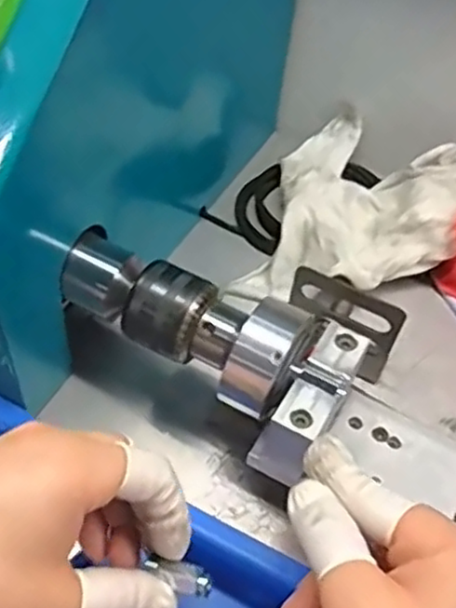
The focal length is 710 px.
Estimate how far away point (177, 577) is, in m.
0.28
